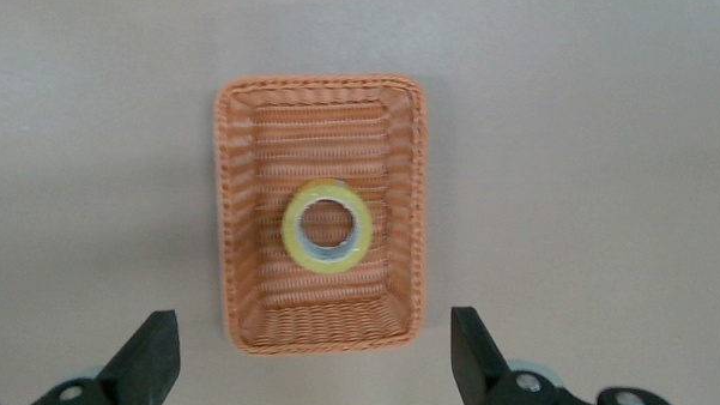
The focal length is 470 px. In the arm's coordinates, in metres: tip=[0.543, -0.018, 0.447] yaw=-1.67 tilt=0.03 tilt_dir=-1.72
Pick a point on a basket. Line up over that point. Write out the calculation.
Basket: pixel (288, 131)
Spot straight below the gripper: (322, 154)
Offset right in the picture: about -0.043 m
Offset up in the picture: about 0.031 m
Picture right, in the arm's axes = (cos(yaw), sin(yaw)) = (cos(-1.67), sin(-1.67)) = (-0.099, -0.995)
Picture up, in the arm's axes = (-sin(yaw), cos(yaw)) = (0.995, -0.099)
Move = offset right * picture right + offset up * picture up = -0.043 * (-0.099, -0.995) + 0.031 * (0.995, -0.099) = (0.035, 0.040) m
New position = tip + move = (0.543, -0.018) + (0.035, 0.040) = (0.578, 0.022) m
Length of the move = sqrt(0.035^2 + 0.040^2) = 0.053 m
Lined up before moving (within 0.02 m)? 0.053 >= 0.02, so no
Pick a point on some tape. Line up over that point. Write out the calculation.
Tape: pixel (320, 259)
Spot straight below the gripper: (322, 154)
Offset right in the picture: about -0.004 m
Offset up in the picture: about -0.127 m
Picture right, in the arm's axes = (cos(yaw), sin(yaw)) = (cos(-1.67), sin(-1.67)) = (-0.099, -0.995)
Picture up, in the arm's axes = (-sin(yaw), cos(yaw)) = (0.995, -0.099)
Move = offset right * picture right + offset up * picture up = -0.004 * (-0.099, -0.995) + (-0.127) * (0.995, -0.099) = (-0.126, 0.017) m
New position = tip + move = (0.543, -0.018) + (-0.126, 0.017) = (0.417, -0.001) m
Length of the move = sqrt((-0.126)^2 + 0.017^2) = 0.127 m
Lined up before moving (within 0.02 m)? 0.127 >= 0.02, so no
